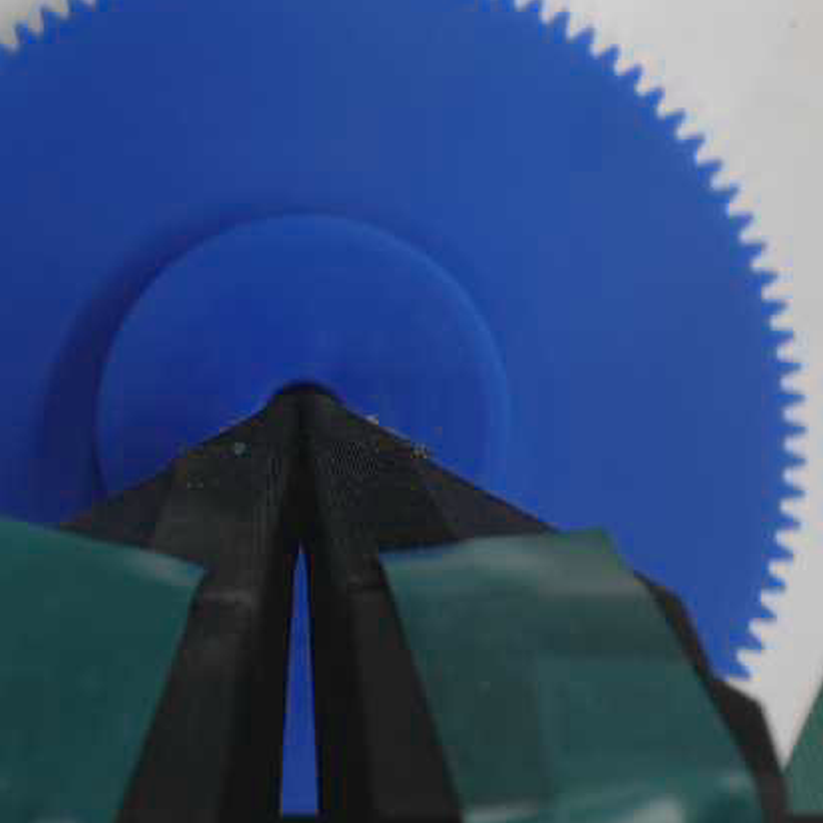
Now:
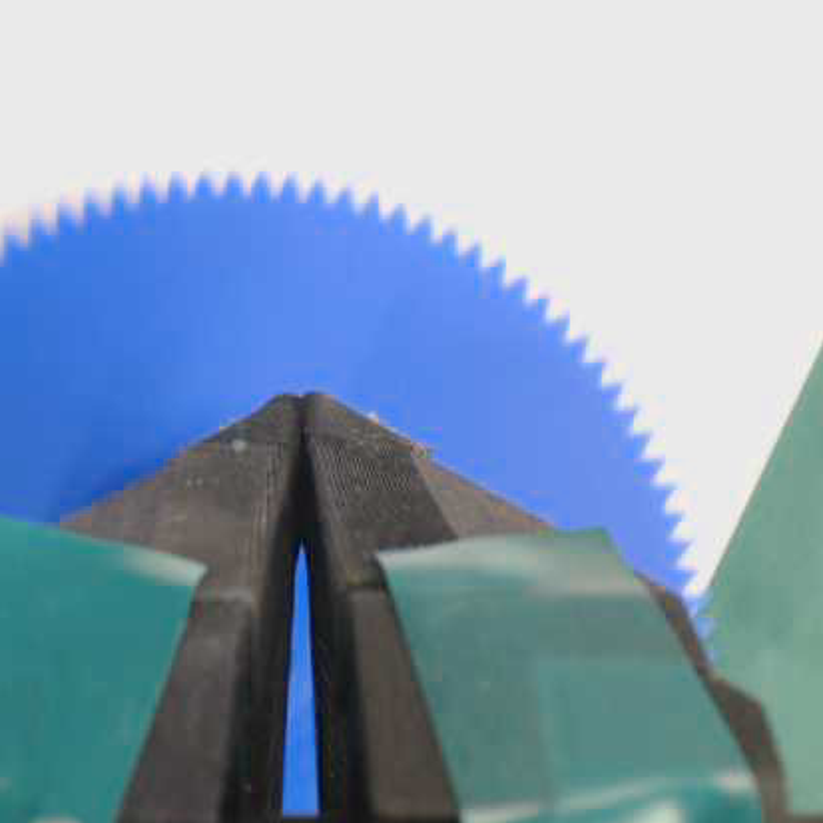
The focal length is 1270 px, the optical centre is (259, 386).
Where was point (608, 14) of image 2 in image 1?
out of view
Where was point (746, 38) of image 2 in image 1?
out of view
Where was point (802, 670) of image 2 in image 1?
out of view
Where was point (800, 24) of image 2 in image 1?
out of view
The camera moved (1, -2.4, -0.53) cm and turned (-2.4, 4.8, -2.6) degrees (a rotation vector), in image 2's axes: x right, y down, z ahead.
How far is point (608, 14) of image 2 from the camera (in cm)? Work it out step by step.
Match in image 1: out of view, so can't triangulate
Depth ≈ 21.1 cm
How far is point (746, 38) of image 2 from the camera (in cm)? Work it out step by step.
Match in image 1: out of view, so can't triangulate
Depth ≈ 21.3 cm
